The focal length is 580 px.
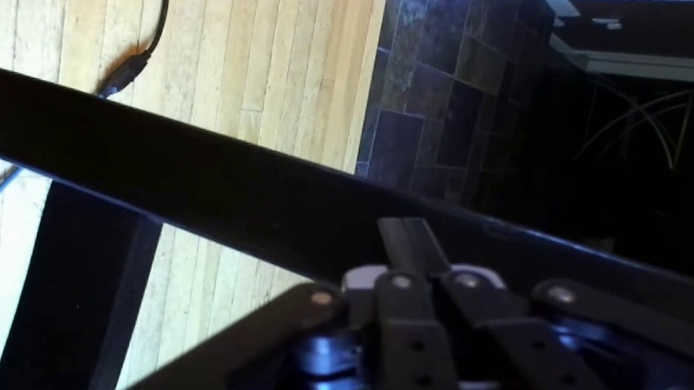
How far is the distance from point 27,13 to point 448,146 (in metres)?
1.53

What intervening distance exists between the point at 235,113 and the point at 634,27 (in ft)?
8.64

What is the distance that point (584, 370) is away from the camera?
9.4 centimetres

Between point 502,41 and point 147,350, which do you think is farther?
point 502,41

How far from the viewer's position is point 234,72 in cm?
105.7

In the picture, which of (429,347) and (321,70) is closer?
(429,347)

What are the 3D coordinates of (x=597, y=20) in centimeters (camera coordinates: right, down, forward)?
(123.0, -86.3, 294.3)

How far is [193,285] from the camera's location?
112.6 centimetres

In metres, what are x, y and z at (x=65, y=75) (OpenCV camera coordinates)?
(-0.398, -0.169, 0.783)

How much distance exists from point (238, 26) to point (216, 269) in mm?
486

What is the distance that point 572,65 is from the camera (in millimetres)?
4106

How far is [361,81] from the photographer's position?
1432 mm

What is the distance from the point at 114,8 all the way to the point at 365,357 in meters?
0.83

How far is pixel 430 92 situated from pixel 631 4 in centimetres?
132.0

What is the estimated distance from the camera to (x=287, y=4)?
1136 mm

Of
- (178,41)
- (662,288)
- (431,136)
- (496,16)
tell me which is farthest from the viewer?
(496,16)

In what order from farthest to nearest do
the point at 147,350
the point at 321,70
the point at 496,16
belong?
1. the point at 496,16
2. the point at 321,70
3. the point at 147,350

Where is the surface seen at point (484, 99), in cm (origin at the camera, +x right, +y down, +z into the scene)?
(51.4, -36.4, 221.9)

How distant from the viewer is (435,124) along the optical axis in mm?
1906

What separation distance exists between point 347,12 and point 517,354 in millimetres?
1295

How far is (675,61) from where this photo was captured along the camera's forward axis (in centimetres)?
390.4

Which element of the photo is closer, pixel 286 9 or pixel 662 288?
pixel 662 288

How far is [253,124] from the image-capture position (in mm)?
1138
